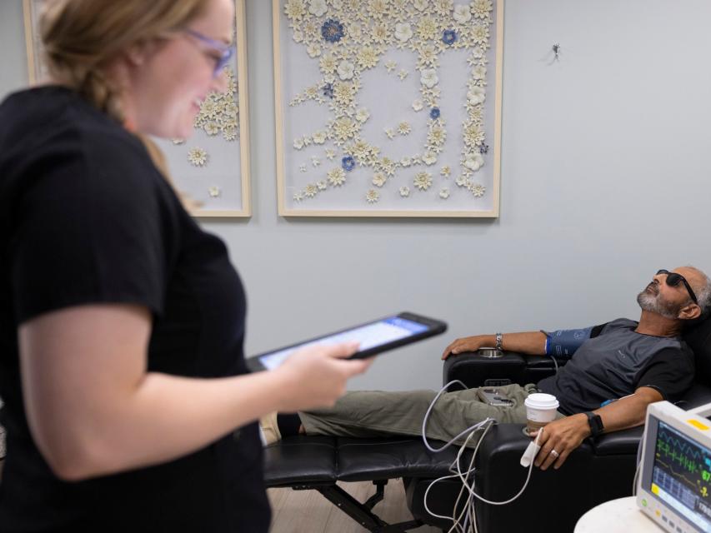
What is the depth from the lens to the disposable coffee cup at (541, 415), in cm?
197.2
